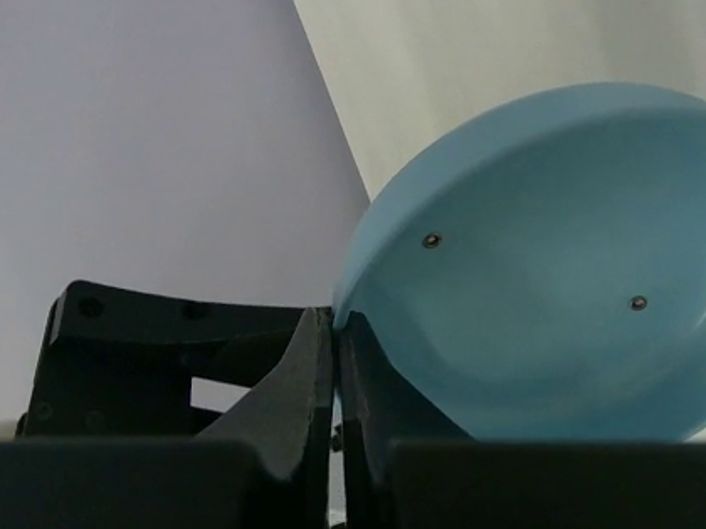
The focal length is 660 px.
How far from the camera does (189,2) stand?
2.230 feet

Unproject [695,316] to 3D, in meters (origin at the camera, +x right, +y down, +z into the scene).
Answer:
(0.081, 0.012, 0.156)

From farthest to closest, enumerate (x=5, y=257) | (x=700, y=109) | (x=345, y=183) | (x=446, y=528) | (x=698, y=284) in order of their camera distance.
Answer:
(x=345, y=183) → (x=5, y=257) → (x=698, y=284) → (x=700, y=109) → (x=446, y=528)

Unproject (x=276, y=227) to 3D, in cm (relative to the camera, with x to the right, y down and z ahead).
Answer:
(-9.1, -4.4, 78.3)

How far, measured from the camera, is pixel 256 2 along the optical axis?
0.699m

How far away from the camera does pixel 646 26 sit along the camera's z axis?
0.232 m

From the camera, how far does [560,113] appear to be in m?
0.118

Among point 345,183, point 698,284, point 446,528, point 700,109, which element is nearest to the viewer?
point 446,528

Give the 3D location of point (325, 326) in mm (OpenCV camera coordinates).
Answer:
(-5, 12, 128)

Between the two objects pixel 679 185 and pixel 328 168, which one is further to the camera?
pixel 328 168

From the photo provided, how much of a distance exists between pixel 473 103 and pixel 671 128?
0.274m

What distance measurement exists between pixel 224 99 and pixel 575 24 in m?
0.517

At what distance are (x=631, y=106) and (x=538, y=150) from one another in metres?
0.018

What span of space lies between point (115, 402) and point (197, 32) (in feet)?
1.880

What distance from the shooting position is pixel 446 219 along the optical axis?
135mm

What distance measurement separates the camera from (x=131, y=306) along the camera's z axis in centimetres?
21.2

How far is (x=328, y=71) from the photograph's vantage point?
26.28 inches

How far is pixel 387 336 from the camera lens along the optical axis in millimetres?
151

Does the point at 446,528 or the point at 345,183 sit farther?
the point at 345,183

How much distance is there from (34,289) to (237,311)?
23.44 inches

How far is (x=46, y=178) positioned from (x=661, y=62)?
0.633 metres

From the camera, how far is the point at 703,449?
34 millimetres

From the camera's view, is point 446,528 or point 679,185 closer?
point 446,528
